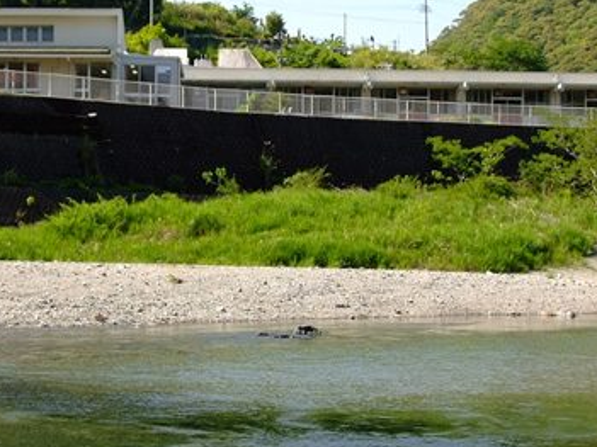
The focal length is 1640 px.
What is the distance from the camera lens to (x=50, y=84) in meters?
45.7

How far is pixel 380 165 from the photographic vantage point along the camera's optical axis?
4972 cm

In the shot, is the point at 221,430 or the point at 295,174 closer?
the point at 221,430

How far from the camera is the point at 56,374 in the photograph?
62.0 feet

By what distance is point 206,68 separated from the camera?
223 feet

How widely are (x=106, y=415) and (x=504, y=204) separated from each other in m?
27.4

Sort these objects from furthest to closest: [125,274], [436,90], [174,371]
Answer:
[436,90] > [125,274] > [174,371]

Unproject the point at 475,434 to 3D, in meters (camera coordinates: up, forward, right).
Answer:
(-1.87, 14.52, 1.56)

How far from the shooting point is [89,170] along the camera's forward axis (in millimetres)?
44816

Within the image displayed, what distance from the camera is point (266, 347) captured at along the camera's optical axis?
2259 centimetres

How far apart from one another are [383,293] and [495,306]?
2.12 meters

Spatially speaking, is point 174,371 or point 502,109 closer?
point 174,371

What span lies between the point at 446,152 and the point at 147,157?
8.95 meters

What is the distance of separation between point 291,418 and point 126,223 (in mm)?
23062

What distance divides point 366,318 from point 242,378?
10442 millimetres

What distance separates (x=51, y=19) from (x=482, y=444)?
174ft

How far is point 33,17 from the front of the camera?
64794 millimetres

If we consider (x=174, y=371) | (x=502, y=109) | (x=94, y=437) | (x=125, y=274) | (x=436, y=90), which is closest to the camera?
(x=94, y=437)

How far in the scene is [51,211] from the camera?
3929 centimetres

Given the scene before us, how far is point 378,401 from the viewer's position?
54.9 feet

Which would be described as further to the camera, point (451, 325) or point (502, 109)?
point (502, 109)

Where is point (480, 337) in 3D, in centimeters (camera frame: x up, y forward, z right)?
(-172, 2474, 274)

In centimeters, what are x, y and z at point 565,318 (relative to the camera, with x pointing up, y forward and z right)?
(-170, 2929, 476)
